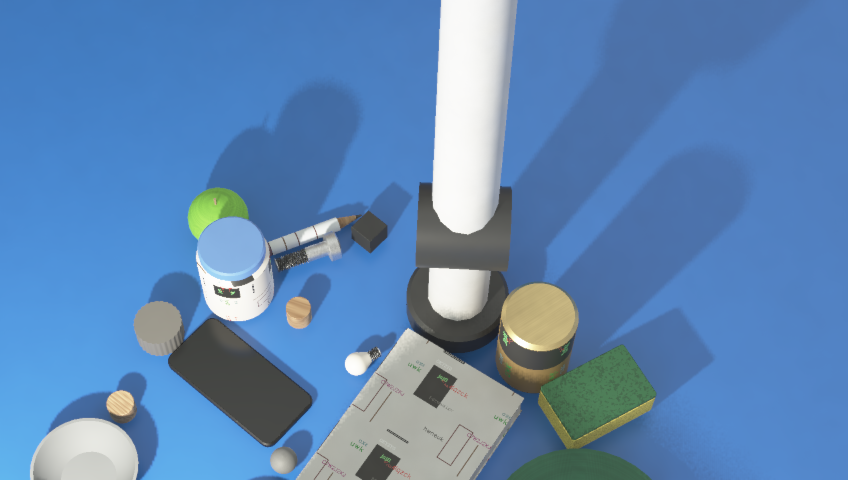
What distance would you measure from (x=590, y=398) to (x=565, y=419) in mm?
34

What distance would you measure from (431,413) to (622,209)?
32.4 cm

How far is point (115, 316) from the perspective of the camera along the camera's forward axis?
5.435 feet

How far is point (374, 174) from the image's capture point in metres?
1.743

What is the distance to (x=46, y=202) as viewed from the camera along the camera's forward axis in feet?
5.640

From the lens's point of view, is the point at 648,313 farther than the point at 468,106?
Yes

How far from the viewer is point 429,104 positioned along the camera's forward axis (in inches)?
70.34

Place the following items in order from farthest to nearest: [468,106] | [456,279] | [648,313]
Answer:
[648,313] > [456,279] > [468,106]

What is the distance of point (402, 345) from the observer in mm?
1612

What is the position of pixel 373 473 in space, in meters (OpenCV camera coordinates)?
(-0.048, 0.223, 1.547)

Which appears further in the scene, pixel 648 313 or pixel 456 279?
pixel 648 313

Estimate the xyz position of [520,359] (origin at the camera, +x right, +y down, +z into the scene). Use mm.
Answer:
(93, 115, 1558)

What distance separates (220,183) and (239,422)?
0.280 m

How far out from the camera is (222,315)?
1.645 m

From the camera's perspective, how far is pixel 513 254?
5.574 feet

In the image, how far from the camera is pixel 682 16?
185.0 cm

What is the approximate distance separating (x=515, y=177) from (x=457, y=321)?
203 millimetres
